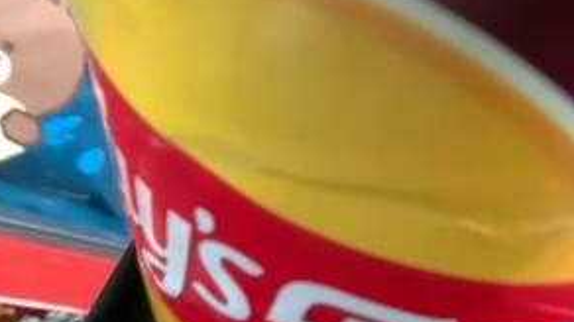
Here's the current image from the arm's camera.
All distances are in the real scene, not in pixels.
(1) Could you work out the distance between point (36,222) and point (557,128)? Don't use digits.
Solution: Fourteen inches
(2) Quick sanity check: the held can at (484,126) more than 4 inches out from the camera? Return a boolean.
Solution: False
(3) Find the distance between point (396,234) and the camera. Don't use digits.
Solution: Two inches
(4) Would you say point (103,258) lies more than 30 inches from where the camera is? Return a boolean.
Solution: False
(5) How far away from the viewer does point (264,163) sit? Don't use digits.
Solution: Two inches
(6) For this photo, is point (557,128) or point (36,222) closer to the camera?
Solution: Point (557,128)
